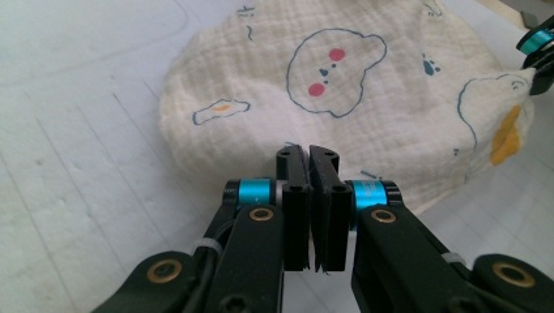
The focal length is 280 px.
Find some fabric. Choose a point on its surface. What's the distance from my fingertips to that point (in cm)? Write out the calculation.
Where the fingertips would meet: at (301, 175), depth ≈ 11.4 cm
Fabric: at (367, 78), depth ≈ 15.5 cm
Ahead = object depth - fingertip depth = 15.5 - 11.4 = 4.1 cm
Right of the fingertips ≈ 4.0 cm
Down from the fingertips ≈ -5.0 cm
Distance = √(ahead² + right² + down²) = √(4.1² + 4.0² + (-5.0)²) = 7.6 cm
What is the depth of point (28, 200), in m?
0.13
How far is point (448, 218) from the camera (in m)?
0.17
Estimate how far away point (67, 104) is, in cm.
15.8
